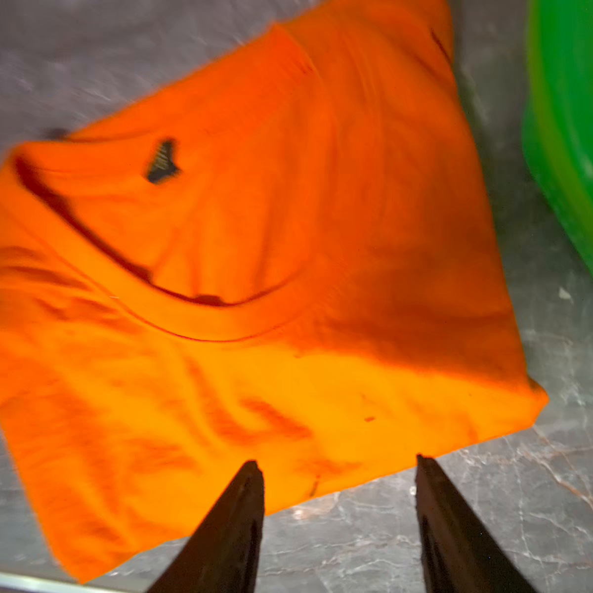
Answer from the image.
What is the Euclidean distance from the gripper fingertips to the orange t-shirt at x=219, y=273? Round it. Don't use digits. Eleven centimetres.
